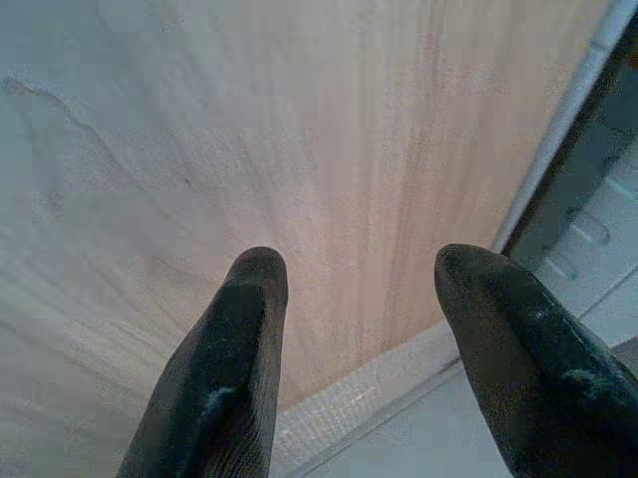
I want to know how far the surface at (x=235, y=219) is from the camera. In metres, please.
The surface at (x=235, y=219) sits about 0.184 metres away.

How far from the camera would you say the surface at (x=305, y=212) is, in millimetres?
Roughly 208 millimetres.

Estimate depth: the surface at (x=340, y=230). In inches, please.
Close to 9.4 inches.

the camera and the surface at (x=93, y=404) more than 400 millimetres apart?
no

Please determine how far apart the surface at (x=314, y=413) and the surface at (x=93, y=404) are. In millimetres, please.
roughly 323 millimetres

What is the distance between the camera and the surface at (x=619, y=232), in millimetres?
427 millimetres from the camera.

